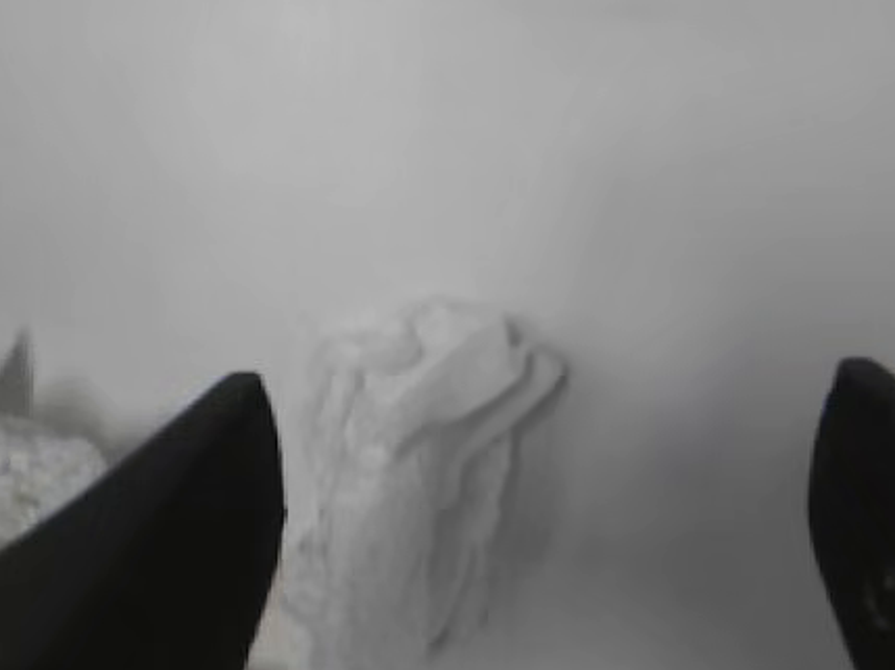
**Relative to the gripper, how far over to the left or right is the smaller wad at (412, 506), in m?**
Taken left-right from the claw, the smaller wad at (412, 506) is located 0.024 m left.

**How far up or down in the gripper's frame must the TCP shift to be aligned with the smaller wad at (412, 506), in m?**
The TCP, moving up or down in the gripper frame to center on the smaller wad at (412, 506), needs to go 0.046 m down.

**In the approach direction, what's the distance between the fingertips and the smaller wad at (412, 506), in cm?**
Projected onto the approach axis, the distance from the fingertips to the smaller wad at (412, 506) comes to 4.8 cm.

